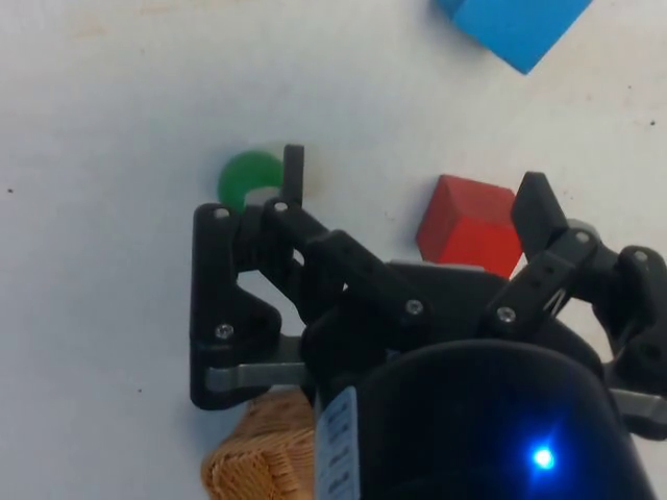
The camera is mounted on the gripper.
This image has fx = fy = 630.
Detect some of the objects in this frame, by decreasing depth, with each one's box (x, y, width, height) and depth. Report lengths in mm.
1. brown wicker basket: [202, 390, 112, 110], 525 mm
2. red cube: [417, 175, 105, 102], 359 mm
3. green ball: [218, 151, 65, 60], 352 mm

